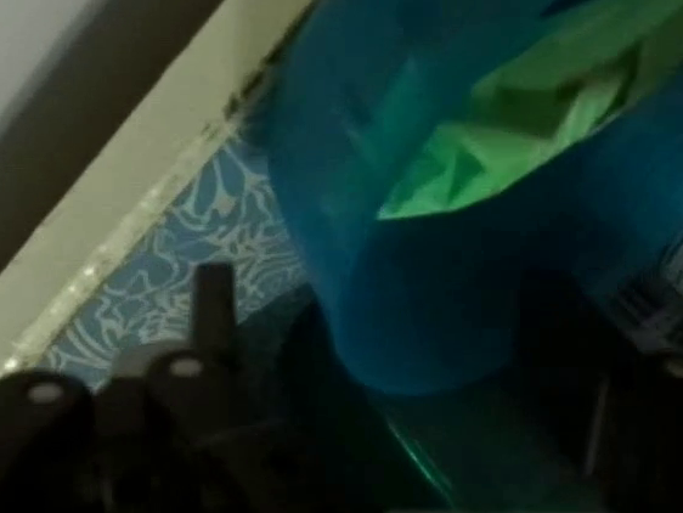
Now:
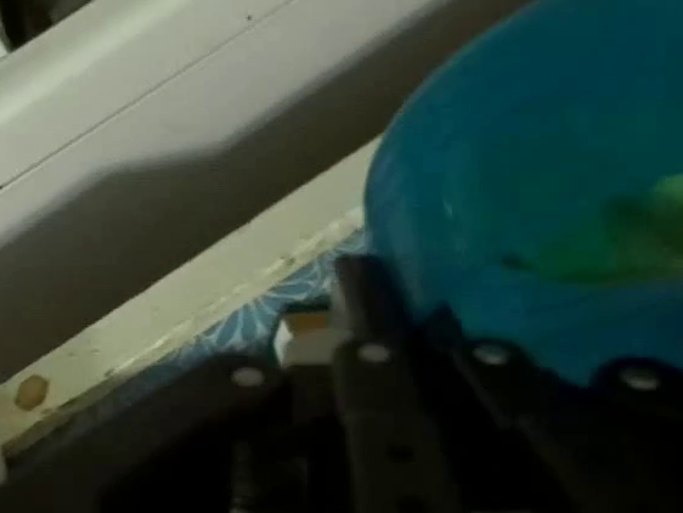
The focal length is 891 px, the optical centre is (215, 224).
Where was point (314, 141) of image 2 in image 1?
[35, 179]
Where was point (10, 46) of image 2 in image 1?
out of view
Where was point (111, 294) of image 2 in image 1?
out of view
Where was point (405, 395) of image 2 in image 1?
on the gripper
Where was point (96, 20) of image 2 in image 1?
out of view
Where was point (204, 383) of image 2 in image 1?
on the gripper
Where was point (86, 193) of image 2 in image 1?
out of view
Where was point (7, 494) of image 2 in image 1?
on the gripper
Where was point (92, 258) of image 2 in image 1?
out of view
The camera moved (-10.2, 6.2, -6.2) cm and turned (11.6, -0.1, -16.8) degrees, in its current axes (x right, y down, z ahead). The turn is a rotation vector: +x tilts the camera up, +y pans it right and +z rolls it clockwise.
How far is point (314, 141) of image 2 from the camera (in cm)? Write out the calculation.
In image 1: (35, 179)
Lens distortion: small
Without the rotation = (35, 179) rotated by (-11.6, 0.1, 16.8) degrees = (30, 307)
Disparity in x = 30 − 314 = -284 px
Pixels from centre = 30 − 215 = -185 px
Depth = (focal length × move right − pixels from centre × move ahead) ÷ disparity = (891 × (-10.2) − (-185) × (-6.2)) ÷ (-284) = (-9088.2 − 1147) ÷ (-284) = -10235.2 ÷ (-284) = 36.0 cm
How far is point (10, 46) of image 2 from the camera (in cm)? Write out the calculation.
In image 1: out of view, so can't triangulate
Depth ≈ 33.1 cm
